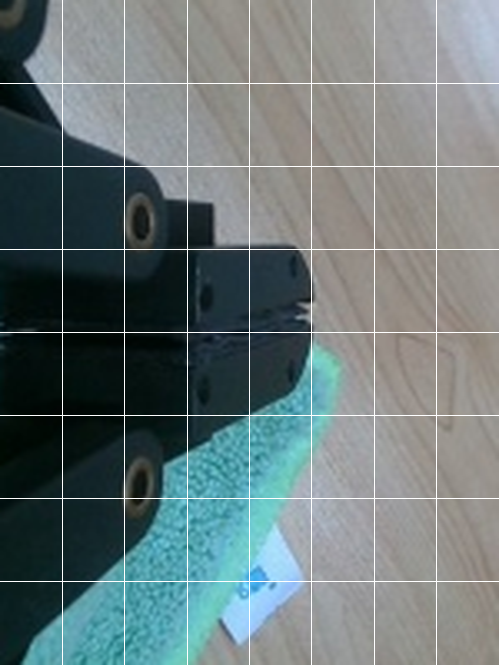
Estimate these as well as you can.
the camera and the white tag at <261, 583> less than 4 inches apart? No
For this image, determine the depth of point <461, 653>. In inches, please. 7.9
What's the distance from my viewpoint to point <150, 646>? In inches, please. 5.9
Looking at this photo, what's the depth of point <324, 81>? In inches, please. 6.2
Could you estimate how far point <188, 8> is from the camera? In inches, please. 5.6
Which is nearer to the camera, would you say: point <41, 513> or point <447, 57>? point <41, 513>
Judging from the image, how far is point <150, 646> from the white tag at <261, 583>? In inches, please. 1.1
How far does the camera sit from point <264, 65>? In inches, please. 6.0
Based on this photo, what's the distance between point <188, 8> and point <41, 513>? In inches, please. 4.4
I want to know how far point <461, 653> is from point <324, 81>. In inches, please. 6.0
